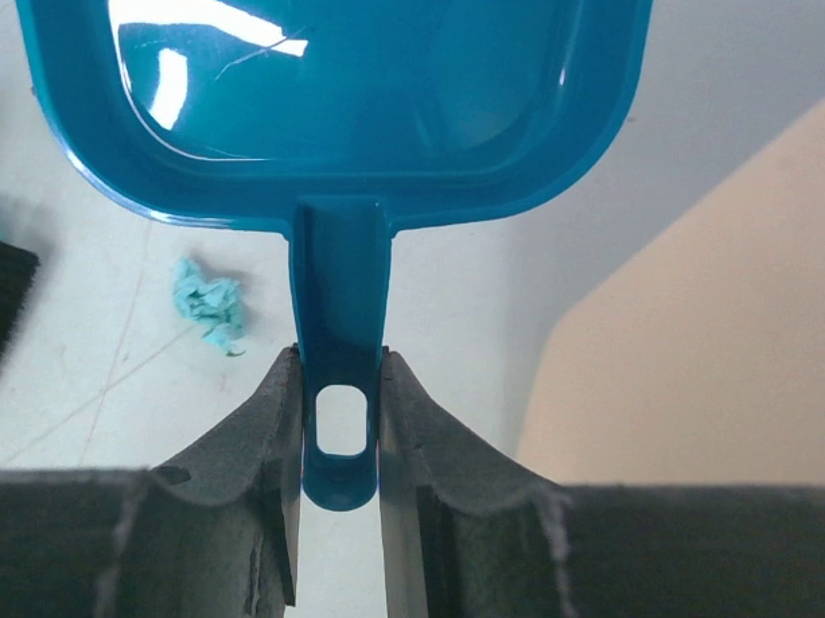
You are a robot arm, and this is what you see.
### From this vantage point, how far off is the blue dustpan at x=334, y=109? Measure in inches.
roughly 5.0 in

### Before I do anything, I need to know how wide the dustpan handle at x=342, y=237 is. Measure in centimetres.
roughly 1.8 cm

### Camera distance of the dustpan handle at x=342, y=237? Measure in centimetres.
roughly 12.1 cm

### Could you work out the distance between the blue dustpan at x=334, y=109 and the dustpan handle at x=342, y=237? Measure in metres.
roughly 0.029 m

